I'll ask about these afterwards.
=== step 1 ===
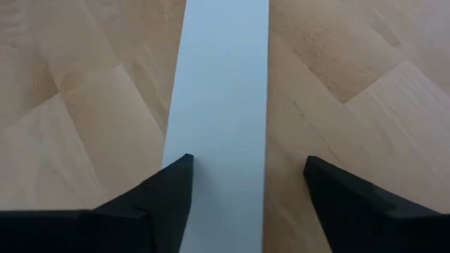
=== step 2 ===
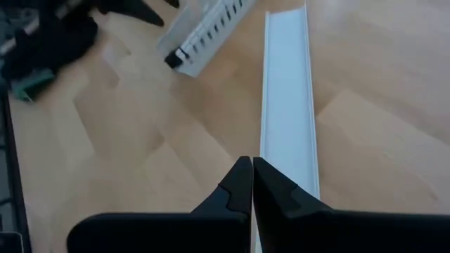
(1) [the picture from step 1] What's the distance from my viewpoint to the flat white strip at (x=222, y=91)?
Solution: I'd estimate 113 mm.
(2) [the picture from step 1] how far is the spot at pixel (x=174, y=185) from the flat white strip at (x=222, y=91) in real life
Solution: I'd say 54 mm.
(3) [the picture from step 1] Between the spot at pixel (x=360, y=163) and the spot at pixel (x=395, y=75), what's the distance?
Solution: Around 49 mm.
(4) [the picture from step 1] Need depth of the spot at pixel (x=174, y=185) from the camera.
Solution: It's 77 mm away.
